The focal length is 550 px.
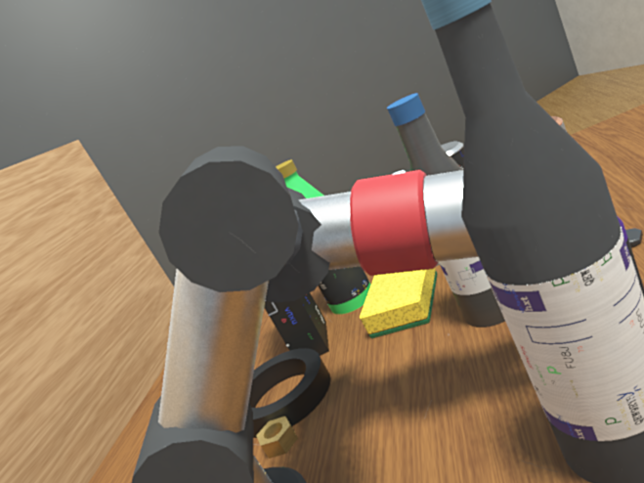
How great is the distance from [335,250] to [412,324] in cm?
23.0

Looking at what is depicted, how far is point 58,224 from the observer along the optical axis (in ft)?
2.96

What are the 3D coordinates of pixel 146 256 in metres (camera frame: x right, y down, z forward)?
(-0.343, 0.030, 1.085)

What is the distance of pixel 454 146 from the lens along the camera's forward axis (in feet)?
2.14

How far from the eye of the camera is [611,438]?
30.4 cm

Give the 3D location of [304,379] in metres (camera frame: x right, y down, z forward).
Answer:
(-0.018, 0.142, 0.559)

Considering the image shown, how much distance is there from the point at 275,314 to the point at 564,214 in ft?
1.35

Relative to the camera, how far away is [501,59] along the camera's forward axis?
25.9 cm

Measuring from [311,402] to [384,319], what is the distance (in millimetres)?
122

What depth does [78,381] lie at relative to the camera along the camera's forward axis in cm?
81.3

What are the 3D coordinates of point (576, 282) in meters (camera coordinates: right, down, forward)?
(0.128, 0.020, 0.270)

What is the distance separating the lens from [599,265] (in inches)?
10.58

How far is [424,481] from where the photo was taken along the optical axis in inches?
15.65

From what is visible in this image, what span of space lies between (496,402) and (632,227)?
0.889 ft

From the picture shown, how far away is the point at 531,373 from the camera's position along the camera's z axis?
1.056 feet

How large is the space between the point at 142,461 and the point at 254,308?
0.12 metres

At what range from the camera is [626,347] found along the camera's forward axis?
0.28 meters
